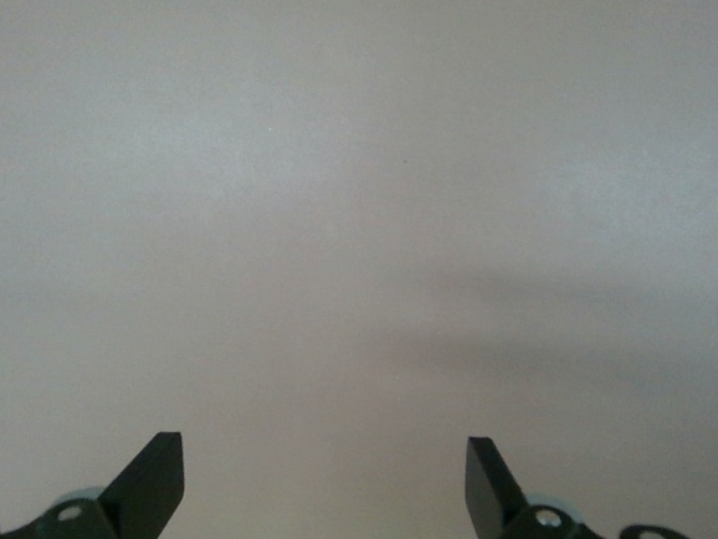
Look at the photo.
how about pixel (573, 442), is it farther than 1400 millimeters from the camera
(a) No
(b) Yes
a

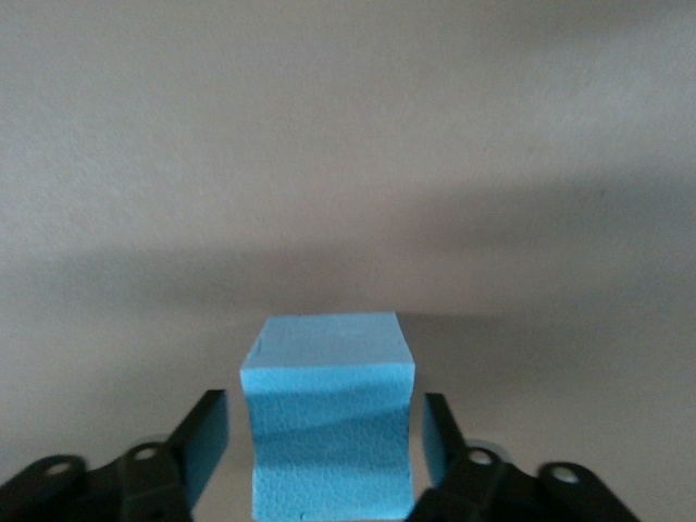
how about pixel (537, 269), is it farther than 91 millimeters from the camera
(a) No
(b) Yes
b

